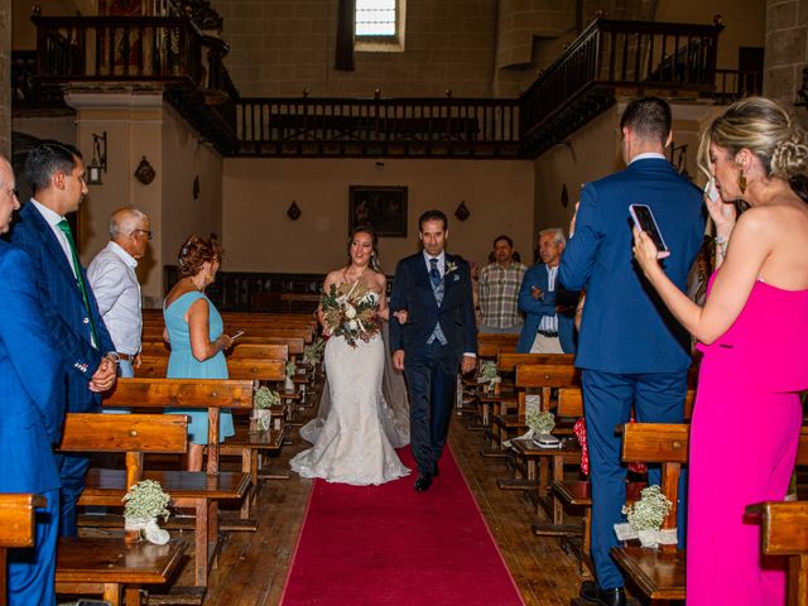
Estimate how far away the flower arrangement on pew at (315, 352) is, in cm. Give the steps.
Edge pixels: (317, 337), (317, 364)
Physical size ≈ 31.8 cm
Apparent size = 364 − 337 = 27 px
Focal length ≈ 840 px
Depth = focal length × physical size ÷ apparent size = 840 × 31.8 ÷ 27 = 989.3 cm
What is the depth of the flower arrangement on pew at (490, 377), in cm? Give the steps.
Edge pixels: (489, 360), (489, 391)
Physical size ≈ 29.4 cm
Apparent size = 391 − 360 = 31 px
Depth = focal length × physical size ÷ apparent size = 840 × 29.4 ÷ 31 = 796.6 cm
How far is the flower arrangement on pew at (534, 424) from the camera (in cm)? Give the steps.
Edge pixels: (502, 443), (561, 444)
Physical size ≈ 37.7 cm
Apparent size = √((561 − 502)² + (444 − 443)²) = 59 px
Depth = focal length × physical size ÷ apparent size = 840 × 37.7 ÷ 59 = 536.7 cm
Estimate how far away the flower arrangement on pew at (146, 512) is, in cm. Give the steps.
Edge pixels: (151, 479), (151, 544)
Physical size ≈ 24.8 cm
Apparent size = 544 − 479 = 65 px
Depth = focal length × physical size ÷ apparent size = 840 × 24.8 ÷ 65 = 320.5 cm
